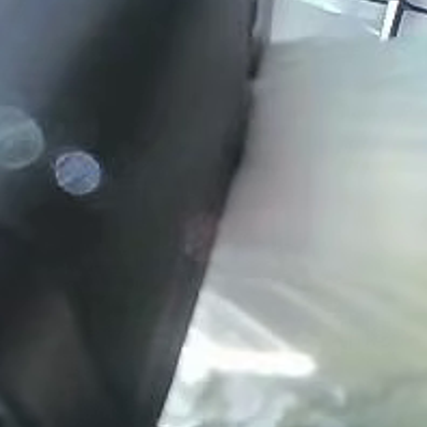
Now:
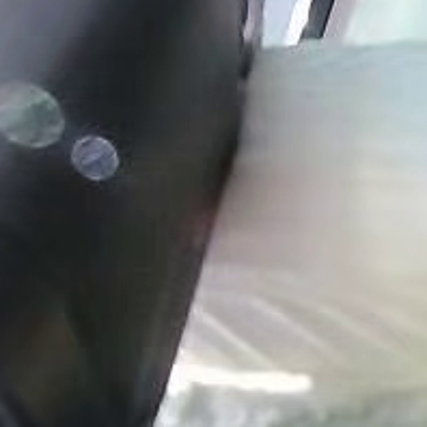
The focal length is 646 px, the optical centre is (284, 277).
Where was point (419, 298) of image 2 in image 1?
moved
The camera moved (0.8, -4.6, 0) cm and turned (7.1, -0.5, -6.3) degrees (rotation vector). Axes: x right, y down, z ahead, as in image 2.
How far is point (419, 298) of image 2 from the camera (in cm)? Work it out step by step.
In image 1: it moved, so can't triangulate
Estimated depth ≈ 7.9 cm
